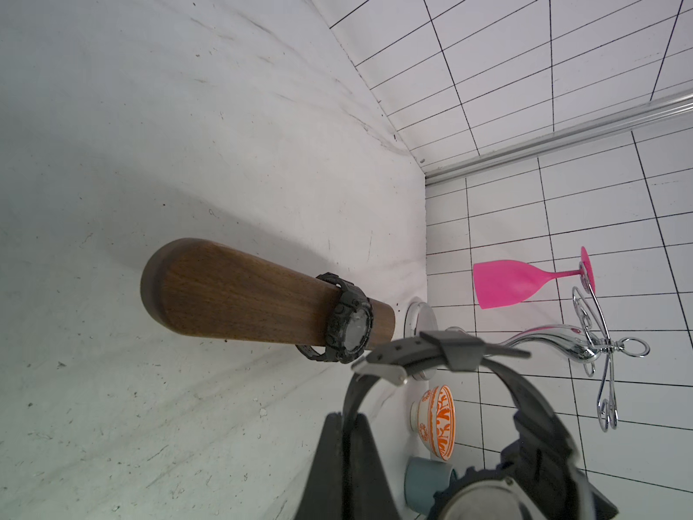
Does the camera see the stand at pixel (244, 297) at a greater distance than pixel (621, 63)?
No.
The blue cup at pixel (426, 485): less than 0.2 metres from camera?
No.
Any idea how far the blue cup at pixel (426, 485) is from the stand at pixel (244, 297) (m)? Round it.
0.47 metres.
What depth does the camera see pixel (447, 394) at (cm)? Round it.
56 centimetres.
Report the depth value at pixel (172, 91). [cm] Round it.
23 centimetres.
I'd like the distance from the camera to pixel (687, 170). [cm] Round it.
56 centimetres.
